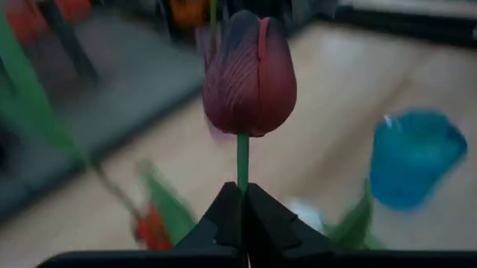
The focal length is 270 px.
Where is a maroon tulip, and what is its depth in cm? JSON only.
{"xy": [249, 89], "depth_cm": 8.7}
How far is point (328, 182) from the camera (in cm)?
31.7
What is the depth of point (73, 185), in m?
0.41
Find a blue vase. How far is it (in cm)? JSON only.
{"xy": [420, 144], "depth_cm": 22.5}
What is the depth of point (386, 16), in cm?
53.6
